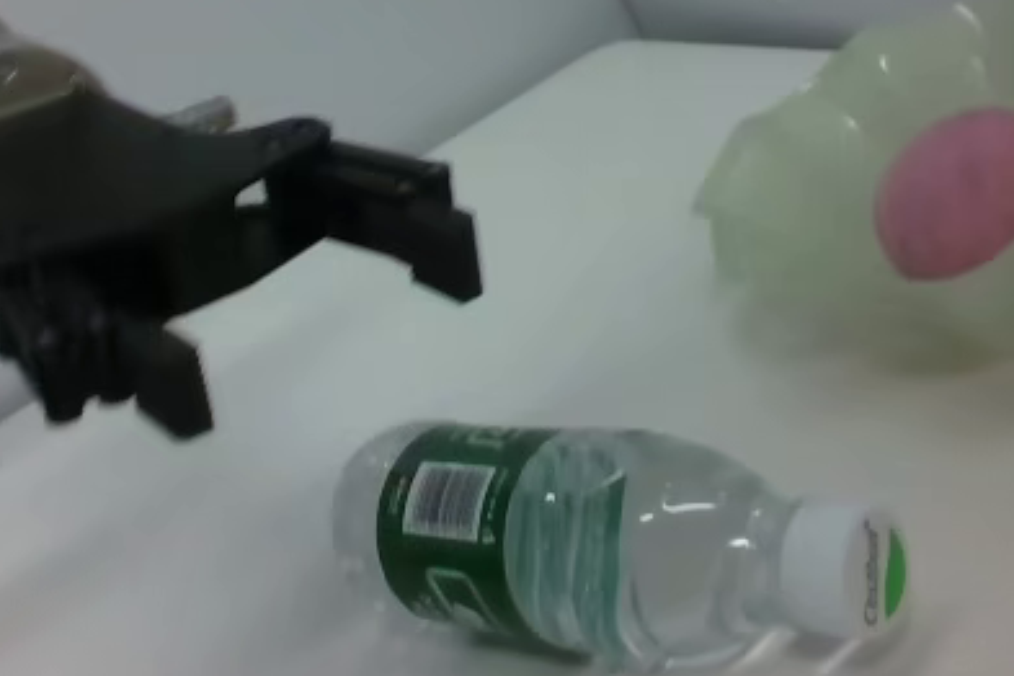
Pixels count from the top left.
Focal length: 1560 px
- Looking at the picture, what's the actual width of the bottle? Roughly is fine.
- 6 centimetres
